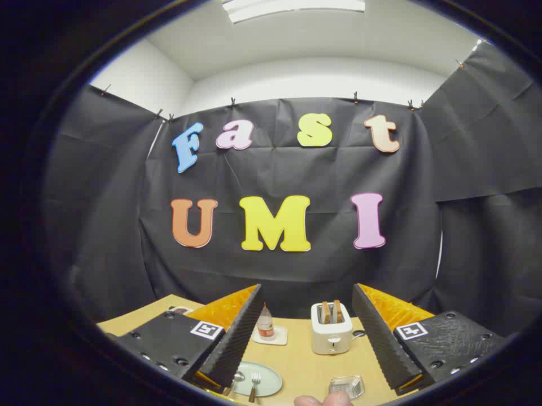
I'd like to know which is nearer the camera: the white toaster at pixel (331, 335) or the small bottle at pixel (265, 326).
Going with the white toaster.
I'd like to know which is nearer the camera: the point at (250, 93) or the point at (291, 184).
Going with the point at (291, 184).
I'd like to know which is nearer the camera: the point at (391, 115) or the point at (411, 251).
Going with the point at (411, 251).
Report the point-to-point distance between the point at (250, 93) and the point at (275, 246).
About 1403mm apart.
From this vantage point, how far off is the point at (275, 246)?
About 864mm.
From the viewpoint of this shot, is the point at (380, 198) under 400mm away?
No.
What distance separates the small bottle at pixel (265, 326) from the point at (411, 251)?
Around 779mm.
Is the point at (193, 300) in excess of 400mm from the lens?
Yes.
